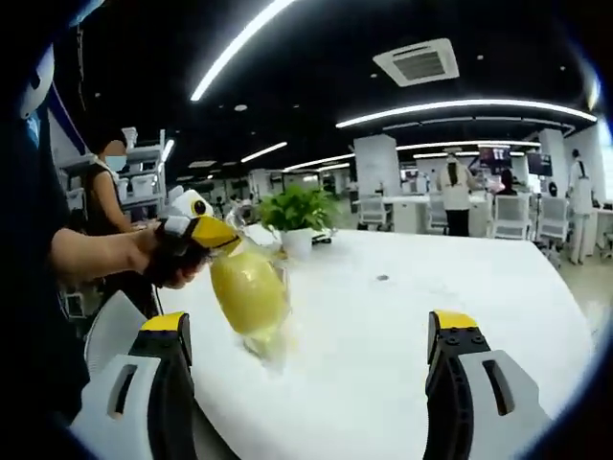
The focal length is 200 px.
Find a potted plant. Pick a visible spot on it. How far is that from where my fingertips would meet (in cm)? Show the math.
Where the fingertips would meet: pixel (324, 309), depth ≈ 12.8 cm
Potted plant: pixel (299, 211), depth ≈ 85.9 cm
Forward = object depth − fingertip depth = 85.9 − 12.8 = 73.1 cm
Right of the fingertips ≈ -4.8 cm
Down from the fingertips ≈ -12.1 cm
Total distance = √(forward² + right² + down²) = √(73.1² + (-4.8)² + (-12.1)²) = 74.2 cm
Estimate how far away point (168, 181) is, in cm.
491.7
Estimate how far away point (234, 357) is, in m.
0.320
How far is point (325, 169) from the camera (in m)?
5.531
